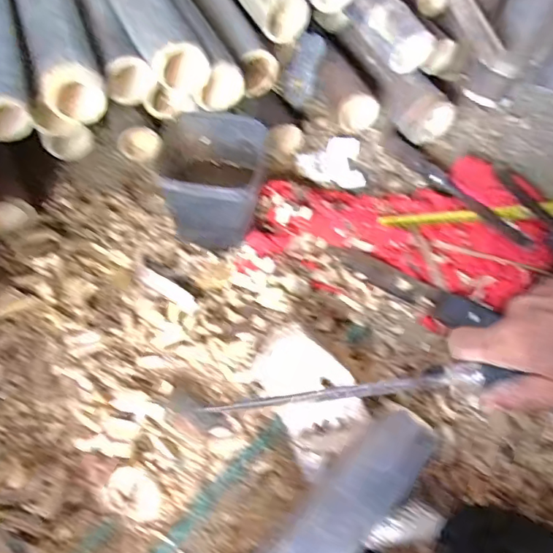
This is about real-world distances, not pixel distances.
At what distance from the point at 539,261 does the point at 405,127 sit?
0.805ft

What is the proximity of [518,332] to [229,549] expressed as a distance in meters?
0.310

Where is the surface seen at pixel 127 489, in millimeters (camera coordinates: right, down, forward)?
(-139, 198, 500)

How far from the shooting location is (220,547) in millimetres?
475

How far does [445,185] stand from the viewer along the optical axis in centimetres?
67.7

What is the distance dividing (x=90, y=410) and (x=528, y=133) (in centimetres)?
67.1

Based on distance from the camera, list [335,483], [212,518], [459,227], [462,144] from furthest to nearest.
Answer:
1. [462,144]
2. [459,227]
3. [212,518]
4. [335,483]

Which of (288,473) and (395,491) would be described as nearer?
(395,491)

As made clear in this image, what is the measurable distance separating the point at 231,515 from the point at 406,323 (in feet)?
0.880

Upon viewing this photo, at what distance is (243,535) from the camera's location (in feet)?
1.576

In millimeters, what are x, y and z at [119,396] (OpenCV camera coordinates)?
(-159, 122, 546)

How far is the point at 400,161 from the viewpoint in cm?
72.6

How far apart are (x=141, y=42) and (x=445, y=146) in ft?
1.386

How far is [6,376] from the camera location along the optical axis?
55.9 centimetres

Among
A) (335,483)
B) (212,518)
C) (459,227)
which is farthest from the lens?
(459,227)

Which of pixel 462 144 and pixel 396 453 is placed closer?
pixel 396 453

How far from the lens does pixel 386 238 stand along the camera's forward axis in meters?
0.643

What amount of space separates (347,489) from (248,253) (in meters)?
0.297

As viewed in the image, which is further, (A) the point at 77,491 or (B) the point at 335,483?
(A) the point at 77,491

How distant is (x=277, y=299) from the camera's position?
0.604 m

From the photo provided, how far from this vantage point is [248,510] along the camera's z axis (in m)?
0.492

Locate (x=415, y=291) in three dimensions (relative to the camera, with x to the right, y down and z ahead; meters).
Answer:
(0.156, 0.016, 0.606)

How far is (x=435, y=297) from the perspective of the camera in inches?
23.69
